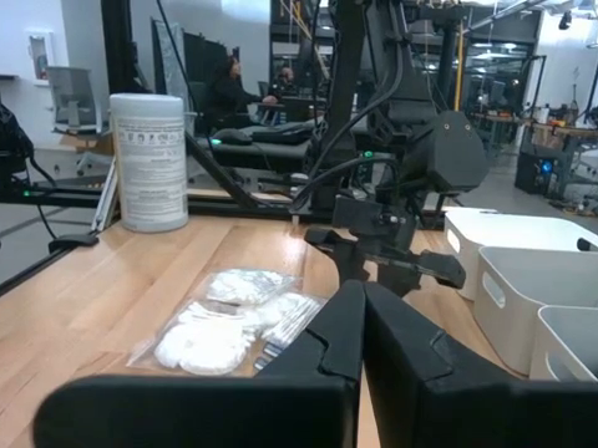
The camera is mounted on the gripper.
[request] If I'm looking through this camera, how far away is pixel (417, 98) (cm)? Roughly is fine. Don't use digits.
[reply] Fifty-one centimetres
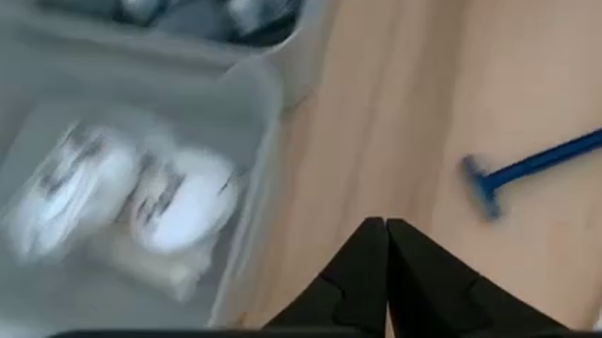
[request] If I'm looking through this camera, how far away is pixel (524, 200) (cm)? Roughly is fine. Don't use digits.
[reply] Twenty-six centimetres
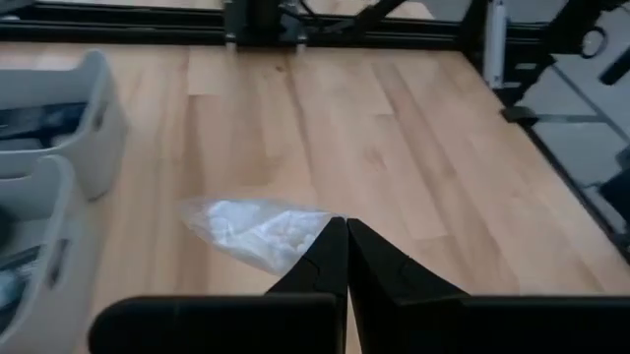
[request] If I'm looking through this camera, how far away is pixel (460, 54) (cm)? Roughly is fine. Don't use digits.
[reply] Fifty-eight centimetres
